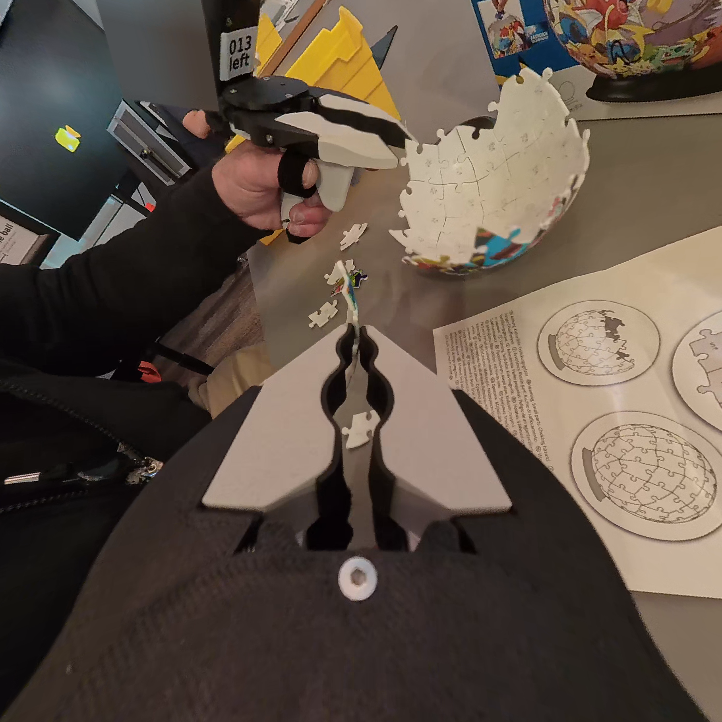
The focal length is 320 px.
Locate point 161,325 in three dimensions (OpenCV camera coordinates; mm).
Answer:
(-248, -43, 393)

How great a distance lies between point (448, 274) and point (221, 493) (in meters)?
0.23

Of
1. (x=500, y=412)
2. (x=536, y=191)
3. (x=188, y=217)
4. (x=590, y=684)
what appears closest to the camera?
(x=590, y=684)

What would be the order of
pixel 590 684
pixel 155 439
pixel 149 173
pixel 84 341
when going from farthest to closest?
pixel 149 173, pixel 84 341, pixel 155 439, pixel 590 684

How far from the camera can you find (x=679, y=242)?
6.49 inches

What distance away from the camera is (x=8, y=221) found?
0.59 metres

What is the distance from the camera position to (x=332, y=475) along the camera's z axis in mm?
71

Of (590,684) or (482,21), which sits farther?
(482,21)

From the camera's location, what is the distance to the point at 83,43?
7.803ft

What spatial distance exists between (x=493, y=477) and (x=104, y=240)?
17.807 feet

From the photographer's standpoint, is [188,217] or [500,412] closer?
[500,412]

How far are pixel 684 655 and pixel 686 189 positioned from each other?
0.21 m

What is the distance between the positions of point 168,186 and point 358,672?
6.947ft

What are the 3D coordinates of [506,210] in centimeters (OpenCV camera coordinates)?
(10.8, -11.2, 24.0)

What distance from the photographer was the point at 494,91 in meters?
0.32

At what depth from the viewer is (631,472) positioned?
0.451 ft

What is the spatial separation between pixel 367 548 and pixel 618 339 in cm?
18.1

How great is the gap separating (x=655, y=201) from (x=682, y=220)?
21 millimetres

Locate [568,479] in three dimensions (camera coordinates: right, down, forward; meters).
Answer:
(0.096, 0.055, 0.150)

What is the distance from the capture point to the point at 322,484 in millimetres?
69

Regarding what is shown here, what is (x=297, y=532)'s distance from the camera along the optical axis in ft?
0.24

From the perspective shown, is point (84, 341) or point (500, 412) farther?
point (84, 341)

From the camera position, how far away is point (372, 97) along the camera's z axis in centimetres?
38.9
